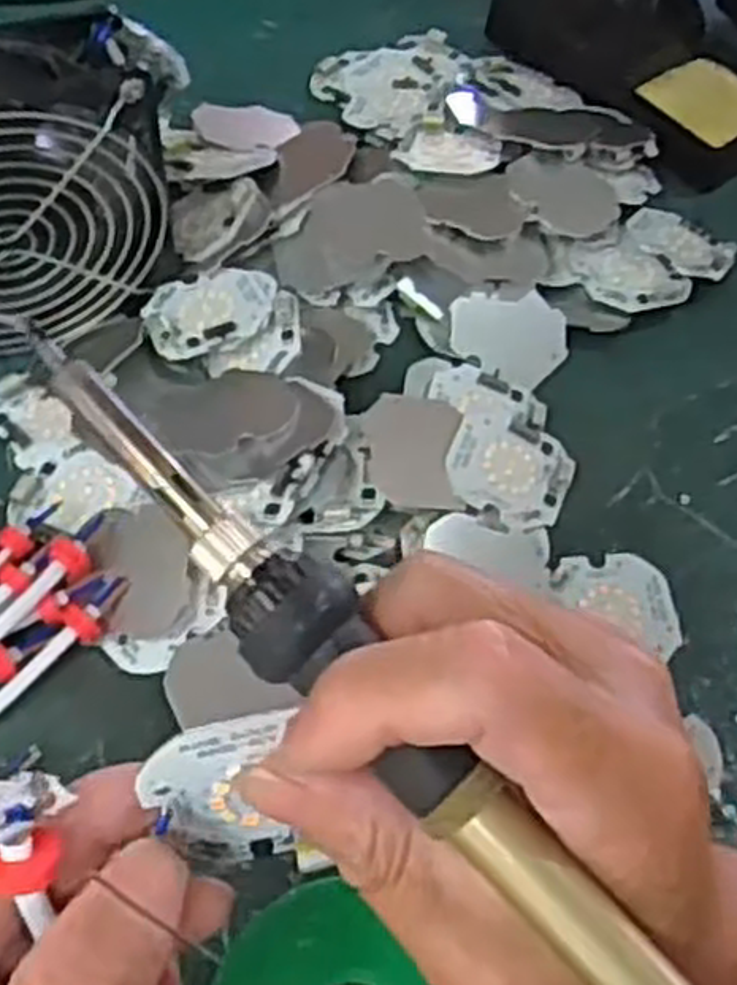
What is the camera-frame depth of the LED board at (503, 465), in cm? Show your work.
Opposite edges: (449, 448), (566, 495)
Actual span across the line of sight ≈ 4.7 cm
Span in the image = sqrt((566 - 449)^2 + (495 - 448)^2) = 126 px
Focal length ≈ 1130 px
Depth = focal length * actual span / span in the image = 1130 * 4.7 / 126 = 42.2 cm
